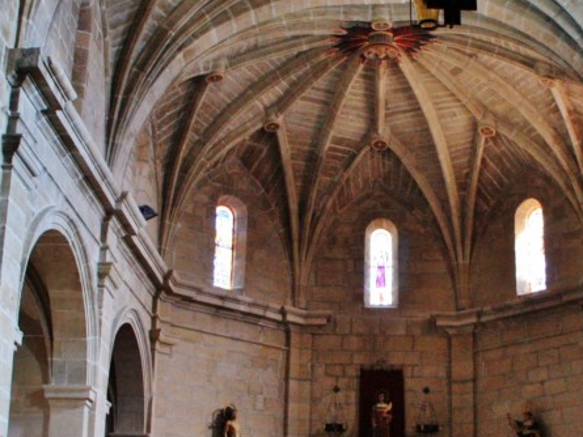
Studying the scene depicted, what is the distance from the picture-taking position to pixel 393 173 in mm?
24394

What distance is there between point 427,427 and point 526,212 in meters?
4.62

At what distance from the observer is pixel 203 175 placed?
2302cm

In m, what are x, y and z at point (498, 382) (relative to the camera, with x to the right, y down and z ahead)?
(3.95, 3.14, 22.81)

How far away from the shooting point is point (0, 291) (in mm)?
12322

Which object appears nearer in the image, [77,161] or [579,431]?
[77,161]

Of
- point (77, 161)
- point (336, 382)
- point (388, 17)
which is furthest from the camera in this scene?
point (336, 382)

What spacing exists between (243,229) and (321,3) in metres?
6.32

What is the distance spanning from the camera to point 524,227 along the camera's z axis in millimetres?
23551

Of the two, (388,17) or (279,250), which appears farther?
(279,250)

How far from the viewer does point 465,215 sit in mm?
23990

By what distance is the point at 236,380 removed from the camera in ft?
74.2

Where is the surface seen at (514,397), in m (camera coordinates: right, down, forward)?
(4.18, 3.36, 22.39)

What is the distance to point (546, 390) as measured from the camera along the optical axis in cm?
2184

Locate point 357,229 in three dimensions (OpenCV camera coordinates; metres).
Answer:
(1.34, 0.23, 24.73)

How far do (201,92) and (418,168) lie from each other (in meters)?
5.09

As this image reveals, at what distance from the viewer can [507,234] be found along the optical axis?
23773 millimetres

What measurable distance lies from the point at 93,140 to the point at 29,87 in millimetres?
2960

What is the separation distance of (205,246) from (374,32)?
539cm

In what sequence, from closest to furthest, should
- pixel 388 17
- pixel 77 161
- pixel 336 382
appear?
pixel 77 161 < pixel 388 17 < pixel 336 382

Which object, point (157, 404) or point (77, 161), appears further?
point (157, 404)

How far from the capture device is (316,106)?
2293 centimetres

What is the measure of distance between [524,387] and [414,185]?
15.7 ft
